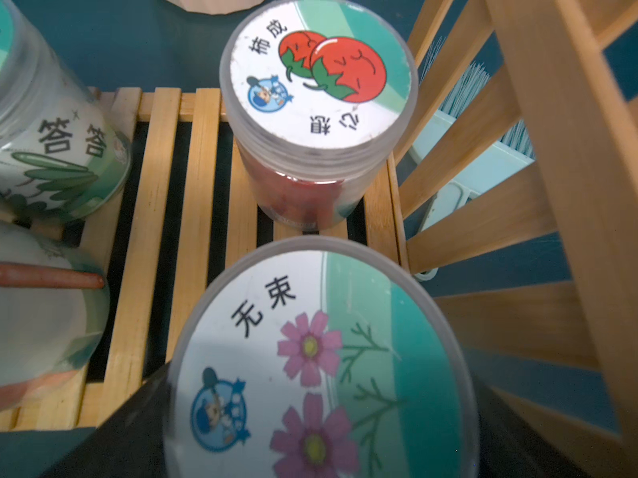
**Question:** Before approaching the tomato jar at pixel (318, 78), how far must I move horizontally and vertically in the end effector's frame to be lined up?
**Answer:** You'd move 0.006 m right and 0.089 m up.

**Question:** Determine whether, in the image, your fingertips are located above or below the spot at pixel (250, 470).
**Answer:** The fingertips appear above the spot at pixel (250, 470) in the image.

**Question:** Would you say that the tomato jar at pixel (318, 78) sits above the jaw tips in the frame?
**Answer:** Yes.

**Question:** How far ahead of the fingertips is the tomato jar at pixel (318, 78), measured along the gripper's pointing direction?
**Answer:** 0.062 m in the pointing direction.

